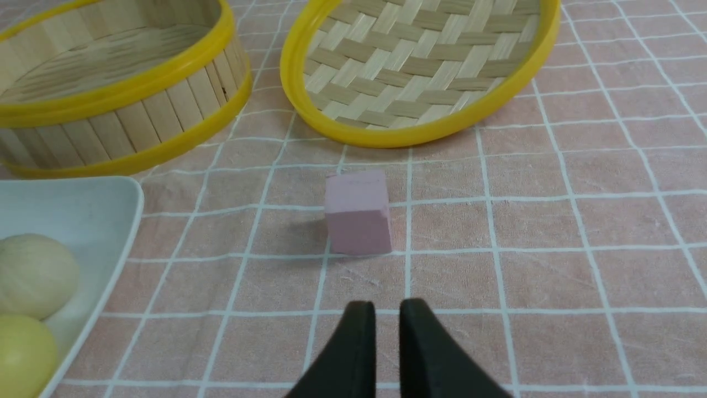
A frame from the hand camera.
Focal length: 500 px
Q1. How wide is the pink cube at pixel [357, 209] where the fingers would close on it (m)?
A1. roughly 0.034 m

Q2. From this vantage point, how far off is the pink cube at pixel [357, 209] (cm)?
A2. roughly 26.4 cm

